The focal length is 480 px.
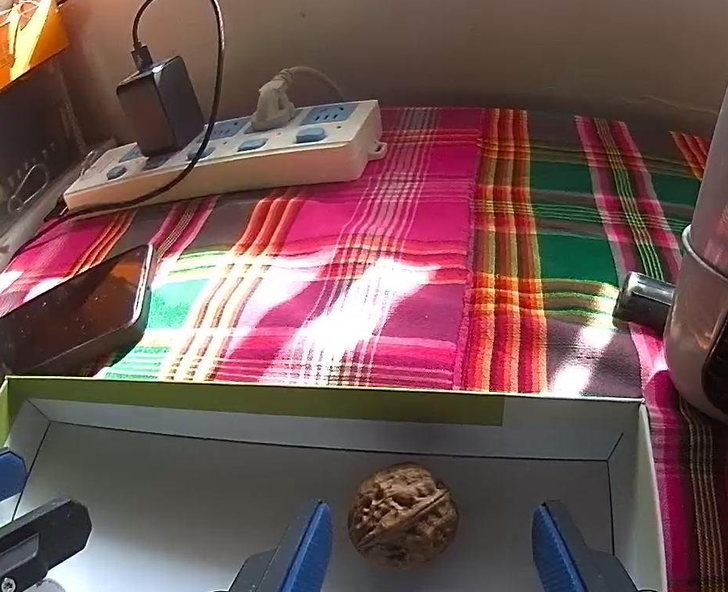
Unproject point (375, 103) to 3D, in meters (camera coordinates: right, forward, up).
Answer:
(0.005, 0.308, 0.131)

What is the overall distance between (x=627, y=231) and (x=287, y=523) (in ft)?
0.673

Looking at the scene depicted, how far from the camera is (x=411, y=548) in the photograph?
10.7 centimetres

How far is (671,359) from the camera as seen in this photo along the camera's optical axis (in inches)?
5.35

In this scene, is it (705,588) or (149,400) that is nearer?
(705,588)

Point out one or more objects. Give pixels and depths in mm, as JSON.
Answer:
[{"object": "walnut", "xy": [403, 514], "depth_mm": 108}]

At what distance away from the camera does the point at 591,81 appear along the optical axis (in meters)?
0.331

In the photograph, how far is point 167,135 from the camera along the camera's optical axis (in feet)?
1.021

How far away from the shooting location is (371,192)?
0.888ft

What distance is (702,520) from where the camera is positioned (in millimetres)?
109

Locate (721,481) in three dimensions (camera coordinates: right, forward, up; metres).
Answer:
(0.117, 0.116, -0.056)

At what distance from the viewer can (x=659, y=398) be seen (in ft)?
0.471

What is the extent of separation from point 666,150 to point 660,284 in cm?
16.5

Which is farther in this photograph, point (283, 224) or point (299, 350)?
point (283, 224)

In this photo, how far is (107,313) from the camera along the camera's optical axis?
220mm

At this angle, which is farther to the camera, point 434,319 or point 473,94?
point 473,94

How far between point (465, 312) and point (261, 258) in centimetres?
10.9

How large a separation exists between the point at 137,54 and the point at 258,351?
25.6cm
